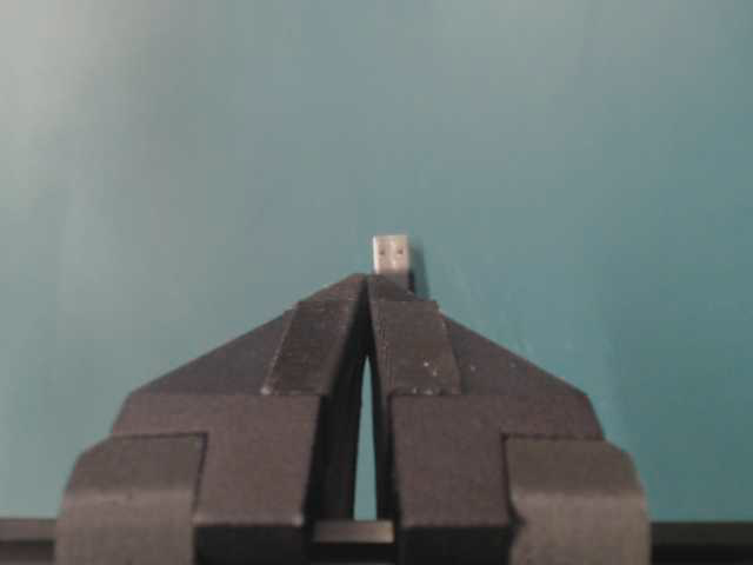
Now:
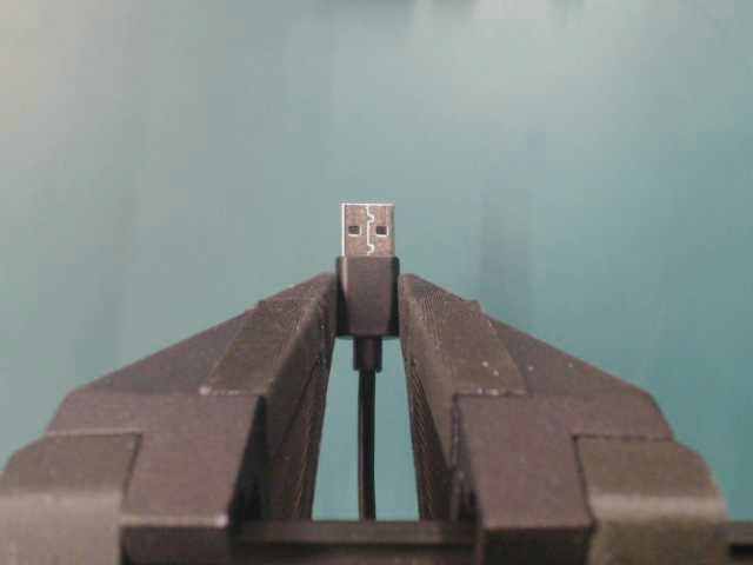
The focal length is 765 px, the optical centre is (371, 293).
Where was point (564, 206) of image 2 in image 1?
[483, 21]
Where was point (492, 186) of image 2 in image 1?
[430, 21]
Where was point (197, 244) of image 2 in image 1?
[231, 103]
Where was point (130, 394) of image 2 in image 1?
on the gripper
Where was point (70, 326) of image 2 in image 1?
[152, 172]
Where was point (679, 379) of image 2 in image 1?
[584, 107]
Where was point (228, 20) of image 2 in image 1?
out of view
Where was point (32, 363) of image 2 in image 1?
[130, 199]
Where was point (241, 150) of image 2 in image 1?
[253, 40]
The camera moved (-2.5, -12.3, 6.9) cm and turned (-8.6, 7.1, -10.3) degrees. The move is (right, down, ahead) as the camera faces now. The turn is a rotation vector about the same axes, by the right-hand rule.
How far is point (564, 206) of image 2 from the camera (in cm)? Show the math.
Same point in image 1: (483, 21)
Lens distortion: small
Without the rotation = (483, 21) rotated by (8.6, -7.1, 10.3) degrees = (452, -93)
Shift in y = -93 - 206 = -299 px
Pixels from centre = -93 - 293 = -386 px
Depth = (focal length × move down - pixels from centre × move ahead) / shift = (765 × (-12.3) - (-386) × 6.9) / (-299) = (-9409.5 - (-2663.4)) / (-299) = -6746.1 / (-299) = 22.6 cm
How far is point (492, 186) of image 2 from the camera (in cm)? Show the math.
Same point in image 1: (430, 21)
Lens distortion: small
Without the rotation = (430, 21) rotated by (8.6, -7.1, 10.3) degrees = (398, -106)
Shift in y = -106 - 186 = -292 px
Pixels from centre = -106 - 293 = -399 px
Depth = (focal length × move down - pixels from centre × move ahead) / shift = (765 × (-12.3) - (-399) × 6.9) / (-292) = (-9409.5 - (-2753.1)) / (-292) = -6656.4 / (-292) = 22.8 cm
